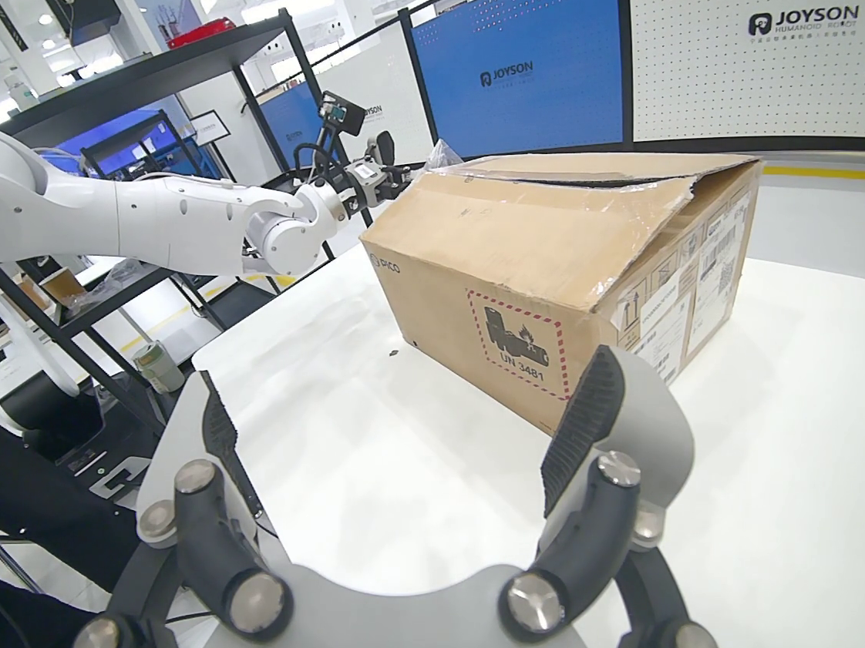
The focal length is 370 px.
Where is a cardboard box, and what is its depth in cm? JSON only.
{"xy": [508, 266], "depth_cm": 27.4}
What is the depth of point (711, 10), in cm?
142.2
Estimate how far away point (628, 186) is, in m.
0.26
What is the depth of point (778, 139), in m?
1.57
